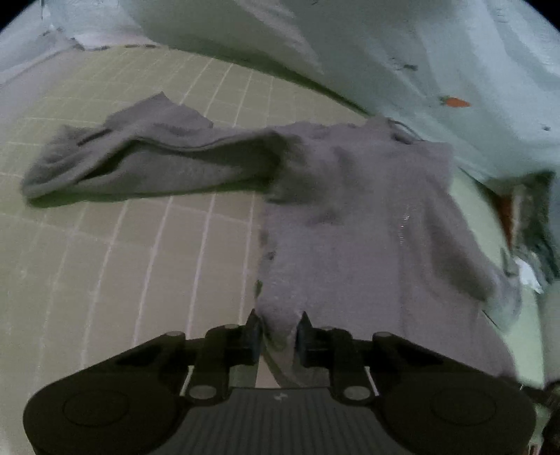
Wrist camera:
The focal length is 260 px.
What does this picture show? A black gripper is at a rumpled greyish-purple cloth spread on a greenish surface with grid lines, with a large whitish object behind it.
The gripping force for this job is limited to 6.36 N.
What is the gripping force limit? 6.36 N
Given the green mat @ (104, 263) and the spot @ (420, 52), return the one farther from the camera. spot @ (420, 52)
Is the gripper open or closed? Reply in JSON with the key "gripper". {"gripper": "closed"}
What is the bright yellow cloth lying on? The cloth is greyish purple, not yellow; it lies on a flat surface marked with lines.
